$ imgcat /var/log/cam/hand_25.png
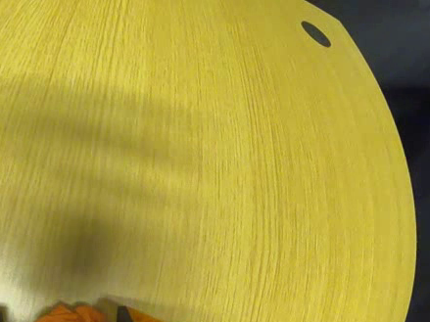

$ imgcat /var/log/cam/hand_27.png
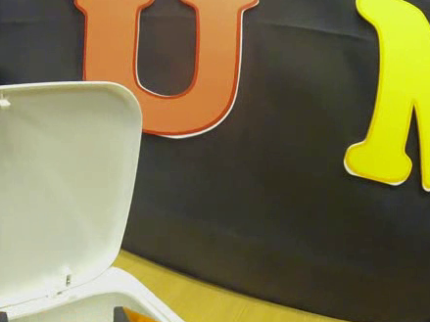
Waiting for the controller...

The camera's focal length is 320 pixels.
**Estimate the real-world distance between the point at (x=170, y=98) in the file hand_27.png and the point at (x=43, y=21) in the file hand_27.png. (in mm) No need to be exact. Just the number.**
295

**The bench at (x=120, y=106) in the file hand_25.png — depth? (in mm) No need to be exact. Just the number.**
185

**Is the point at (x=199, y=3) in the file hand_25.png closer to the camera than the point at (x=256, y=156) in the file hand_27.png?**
Yes.

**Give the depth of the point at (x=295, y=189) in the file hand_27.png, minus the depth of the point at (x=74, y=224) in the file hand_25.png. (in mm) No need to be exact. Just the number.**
323

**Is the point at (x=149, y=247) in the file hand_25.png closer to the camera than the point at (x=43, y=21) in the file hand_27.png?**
Yes.

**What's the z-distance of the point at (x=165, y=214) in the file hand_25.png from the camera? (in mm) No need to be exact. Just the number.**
170

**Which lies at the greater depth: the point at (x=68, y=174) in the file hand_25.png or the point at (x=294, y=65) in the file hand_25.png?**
point at (x=294, y=65) in the file hand_25.png

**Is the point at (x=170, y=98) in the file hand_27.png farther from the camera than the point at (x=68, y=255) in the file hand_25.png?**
Yes.

